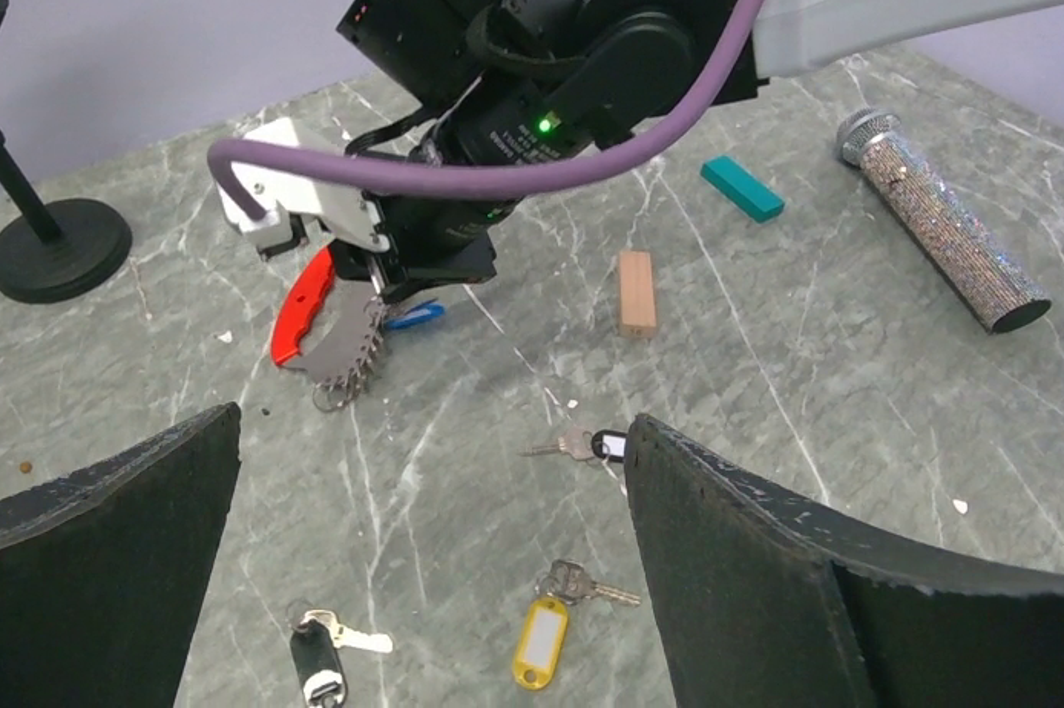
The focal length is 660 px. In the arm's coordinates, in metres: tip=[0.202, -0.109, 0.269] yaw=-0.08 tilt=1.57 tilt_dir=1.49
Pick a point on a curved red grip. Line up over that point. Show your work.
Curved red grip: at (313, 285)
Going straight down, the gripper lands at: (451, 683)
Error right in the picture: about -0.110 m
Error up in the picture: about 0.274 m
Picture right, in the arm's axes = (cos(yaw), sin(yaw)) = (cos(-0.08), sin(-0.08)) = (0.997, -0.080)
Picture up, in the arm's axes = (-sin(yaw), cos(yaw)) = (0.080, 0.997)
Move = error right * picture right + error up * picture up = -0.110 * (0.997, -0.080) + 0.274 * (0.080, 0.997) = (-0.088, 0.282) m
Goal = tip + move = (0.202, -0.109) + (-0.088, 0.282) = (0.114, 0.173) m
Distance to move = sqrt((-0.088)^2 + 0.282^2) = 0.295 m
Lined up before moving (within 0.02 m)? 0.295 >= 0.02, so no
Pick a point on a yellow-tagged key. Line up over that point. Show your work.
Yellow-tagged key: at (548, 615)
Going straight down, the gripper lands at: (451, 683)
Error right in the picture: about 0.054 m
Error up in the picture: about 0.033 m
Picture right, in the arm's axes = (cos(yaw), sin(yaw)) = (cos(-0.08), sin(-0.08)) = (0.997, -0.080)
Picture up, in the arm's axes = (-sin(yaw), cos(yaw)) = (0.080, 0.997)
Move = error right * picture right + error up * picture up = 0.054 * (0.997, -0.080) + 0.033 * (0.080, 0.997) = (0.056, 0.029) m
Goal = tip + move = (0.202, -0.109) + (0.056, 0.029) = (0.258, -0.080) m
Distance to move = sqrt(0.056^2 + 0.029^2) = 0.063 m
Lined up before moving (within 0.02 m)? 0.063 >= 0.02, so no
